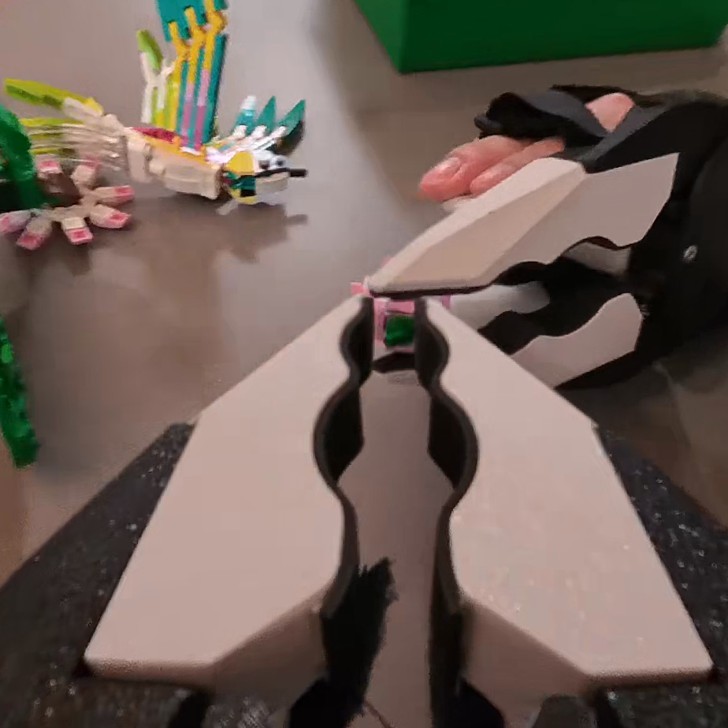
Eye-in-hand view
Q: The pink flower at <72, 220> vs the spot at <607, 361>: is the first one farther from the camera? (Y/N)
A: Y
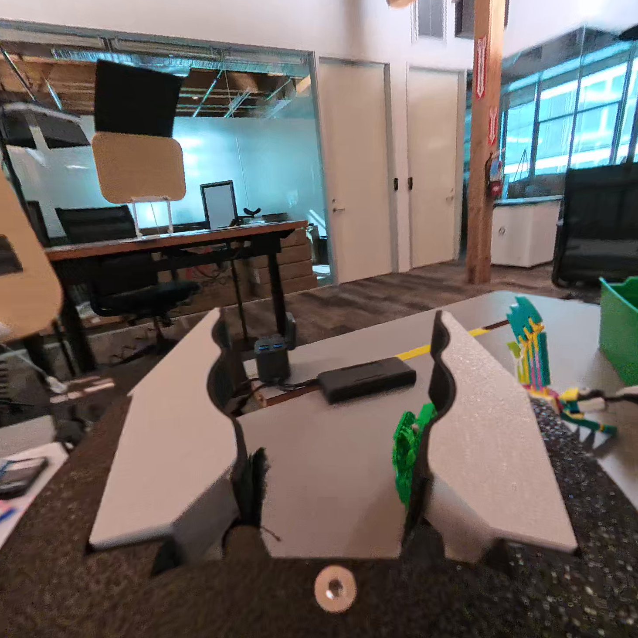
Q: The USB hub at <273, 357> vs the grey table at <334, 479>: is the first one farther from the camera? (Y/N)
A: Y
